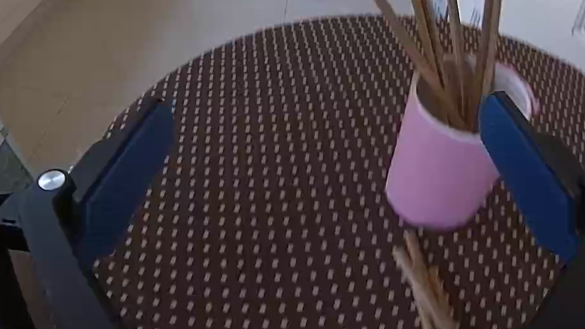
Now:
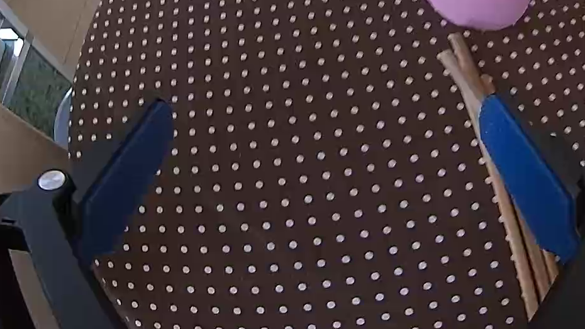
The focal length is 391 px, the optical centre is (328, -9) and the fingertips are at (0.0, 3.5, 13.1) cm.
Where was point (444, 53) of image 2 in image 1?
[397, 250]
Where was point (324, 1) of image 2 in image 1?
[297, 189]
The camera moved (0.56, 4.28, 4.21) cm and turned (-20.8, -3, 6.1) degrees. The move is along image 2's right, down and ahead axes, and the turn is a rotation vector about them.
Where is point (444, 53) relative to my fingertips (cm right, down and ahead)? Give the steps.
Match in image 1: (397, 250)
Lens distortion: too large to triangulate
Depth by eye: about 20.8 cm
Right of the camera: about 6.5 cm
Down from the camera: about 3.5 cm
Offset = (right, down, depth) - fingertips = (6.5, 3.5, 20.8) - (0.0, 3.5, 13.1) = (6.5, 0.0, 7.7) cm
Is that point where the fingertips would close? no
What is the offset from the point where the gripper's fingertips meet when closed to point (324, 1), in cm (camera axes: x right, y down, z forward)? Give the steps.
Match in image 1: (297, 189)
Lens distortion: too large to triangulate
Depth by eye: about 25.6 cm
Right of the camera = (x - centre x) * depth / focal length = (324 - 328) * 25.6 / 391 = -0.3 cm
Down from the camera = (y - centre y) * depth / focal length = (1 - (-9)) * 25.6 / 391 = 0.7 cm
Offset = (right, down, depth) - fingertips = (-0.3, 0.7, 25.6) - (0.0, 3.5, 13.1) = (-0.3, -2.8, 12.5) cm
Is that point where the fingertips would close? no
